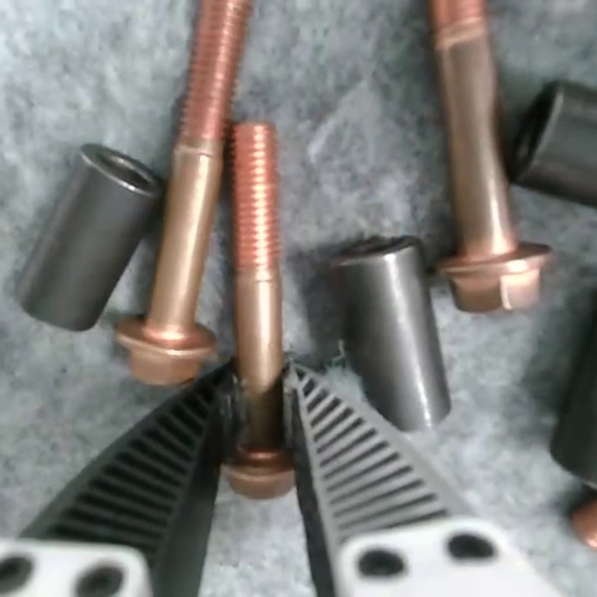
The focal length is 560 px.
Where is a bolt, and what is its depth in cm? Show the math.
Pixel: (255, 212)
Endpoints: (242, 122), (261, 497)
Size in pixels = √((261 − 242)² + (497 − 122)²) = 375 px
Physical size ≈ 7.1 cm
Depth = focal length × physical size / size in pixels = 560 × 7.1 / 375 = 10.6 cm
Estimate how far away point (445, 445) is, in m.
0.115
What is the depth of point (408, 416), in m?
0.101
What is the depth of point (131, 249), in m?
0.106
